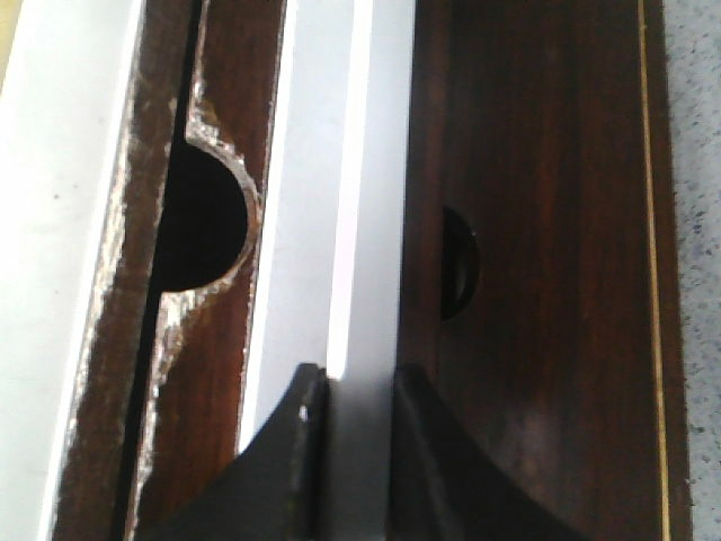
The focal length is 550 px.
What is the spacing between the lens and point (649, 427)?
8.06 inches

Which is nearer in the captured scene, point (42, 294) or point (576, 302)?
point (42, 294)

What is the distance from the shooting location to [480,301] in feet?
0.62

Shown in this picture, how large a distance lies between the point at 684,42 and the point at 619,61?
0.119 ft

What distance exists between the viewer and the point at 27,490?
0.13 meters

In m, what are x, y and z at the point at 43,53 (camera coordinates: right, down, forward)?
(-0.083, -0.051, 0.146)

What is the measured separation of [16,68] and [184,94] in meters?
0.04

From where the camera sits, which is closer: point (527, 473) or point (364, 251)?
point (364, 251)

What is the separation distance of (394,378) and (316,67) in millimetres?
88

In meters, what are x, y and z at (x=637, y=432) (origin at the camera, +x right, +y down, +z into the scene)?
(0.100, 0.066, 0.202)

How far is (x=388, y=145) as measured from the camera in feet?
0.39

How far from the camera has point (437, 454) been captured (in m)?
0.08

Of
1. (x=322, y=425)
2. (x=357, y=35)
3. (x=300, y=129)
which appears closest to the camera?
(x=322, y=425)

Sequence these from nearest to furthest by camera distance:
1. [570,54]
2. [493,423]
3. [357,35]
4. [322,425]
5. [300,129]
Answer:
[322,425]
[357,35]
[300,129]
[493,423]
[570,54]

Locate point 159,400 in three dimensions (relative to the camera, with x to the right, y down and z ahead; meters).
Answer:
(-0.049, 0.037, 0.135)

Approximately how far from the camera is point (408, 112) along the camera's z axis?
12.1 centimetres

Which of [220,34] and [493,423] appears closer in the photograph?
[220,34]

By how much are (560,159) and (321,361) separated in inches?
5.10

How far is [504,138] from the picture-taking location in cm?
20.3

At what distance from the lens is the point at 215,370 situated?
0.453ft

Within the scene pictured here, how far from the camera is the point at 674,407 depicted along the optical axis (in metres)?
0.21

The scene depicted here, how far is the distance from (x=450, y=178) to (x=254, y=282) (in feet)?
0.27

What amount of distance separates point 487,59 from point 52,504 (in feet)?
0.62
